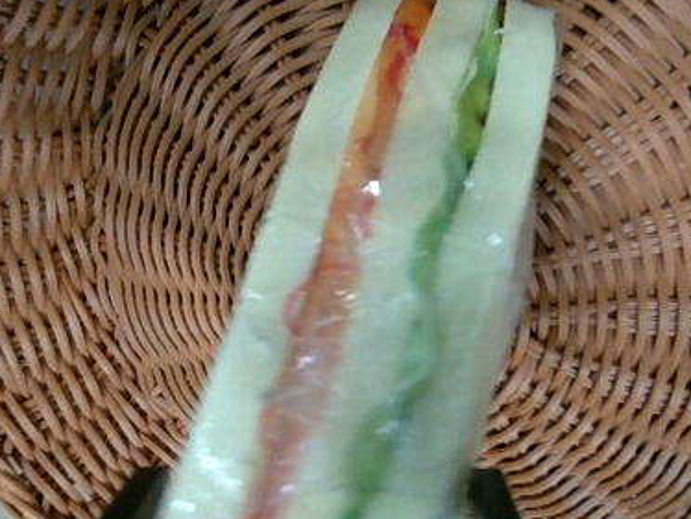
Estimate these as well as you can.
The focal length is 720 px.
farther from lens, pixel (553, 63) or the sandwich at (372, 348): Pixel (553, 63).
the sandwich at (372, 348) distance from pixel (553, 63): 0.08 metres.
3D distance between pixel (309, 65) and pixel (47, 194): 0.10 metres.
